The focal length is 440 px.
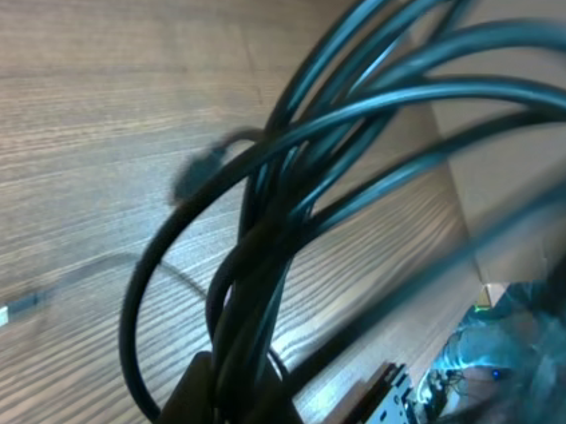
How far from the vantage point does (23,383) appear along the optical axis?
0.814ft

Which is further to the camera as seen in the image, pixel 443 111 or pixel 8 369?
pixel 443 111

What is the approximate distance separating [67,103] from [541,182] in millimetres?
765

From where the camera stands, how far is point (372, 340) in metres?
0.55

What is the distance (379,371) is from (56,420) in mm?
395

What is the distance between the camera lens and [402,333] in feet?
1.99

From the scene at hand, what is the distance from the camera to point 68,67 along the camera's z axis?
31.1 cm

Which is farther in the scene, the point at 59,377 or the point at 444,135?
the point at 444,135

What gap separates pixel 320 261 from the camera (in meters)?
0.50

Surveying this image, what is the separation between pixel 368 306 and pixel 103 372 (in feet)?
1.16

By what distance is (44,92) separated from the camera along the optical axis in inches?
11.55

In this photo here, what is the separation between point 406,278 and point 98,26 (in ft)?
1.65

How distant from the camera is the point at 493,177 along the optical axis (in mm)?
826

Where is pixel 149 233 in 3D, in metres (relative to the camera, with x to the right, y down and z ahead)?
(-0.107, 0.017, 0.337)

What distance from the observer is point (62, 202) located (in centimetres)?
28.8

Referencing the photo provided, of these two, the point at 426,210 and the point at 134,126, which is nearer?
the point at 134,126

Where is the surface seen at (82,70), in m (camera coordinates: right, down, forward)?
(-0.154, -0.109, 0.319)

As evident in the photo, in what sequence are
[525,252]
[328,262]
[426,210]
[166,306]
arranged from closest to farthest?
1. [166,306]
2. [328,262]
3. [426,210]
4. [525,252]

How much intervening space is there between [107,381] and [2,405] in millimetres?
68

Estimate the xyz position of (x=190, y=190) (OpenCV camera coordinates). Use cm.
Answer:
(-8.2, -1.9, 37.8)

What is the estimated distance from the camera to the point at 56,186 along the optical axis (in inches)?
11.32

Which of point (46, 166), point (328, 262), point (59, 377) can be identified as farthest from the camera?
point (328, 262)

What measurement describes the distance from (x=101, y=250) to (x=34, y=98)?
0.384ft
